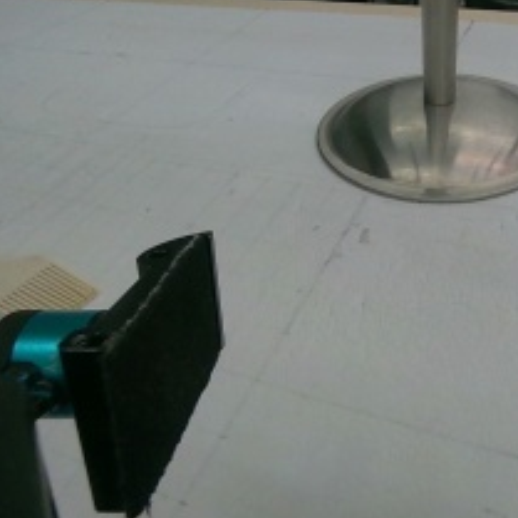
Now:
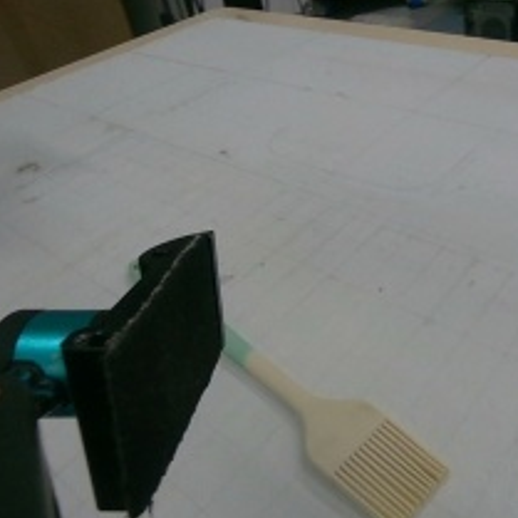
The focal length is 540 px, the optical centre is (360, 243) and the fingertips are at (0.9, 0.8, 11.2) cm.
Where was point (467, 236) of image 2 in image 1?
[231, 156]
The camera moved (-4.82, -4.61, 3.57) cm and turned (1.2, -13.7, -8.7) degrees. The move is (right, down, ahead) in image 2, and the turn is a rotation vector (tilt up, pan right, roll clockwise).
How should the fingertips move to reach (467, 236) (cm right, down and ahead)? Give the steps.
Same point in image 1: (231, 156)
Lens distortion: small
Corrected for the turn = (231, 156) rotated by (-1.2, 13.7, 8.7) degrees = (375, 161)
Disparity in x = 375 − 467 = -92 px
Pixels from centre = 375 − 360 = 15 px
Depth = (focal length × move right − pixels from centre × move ahead) / disparity = (540 × (-4.82) − 15 × 3.57) / (-92) = (-2602.8 − 53.55) / (-92) = -2656.35 / (-92) = 28.9 cm
Right of the camera = (x − centre x) × depth / focal length = (467 − 360) × 28.9 / 540 = 5.7 cm
Down from the camera = (y − centre y) × depth / focal length = (236 − 243) × 28.9 / 540 = -0.4 cm
Offset = (right, down, depth) − fingertips = (5.7, -0.4, 28.9) − (0.9, 0.8, 11.2) = (4.8, -1.2, 17.7) cm
Between the fingers? no
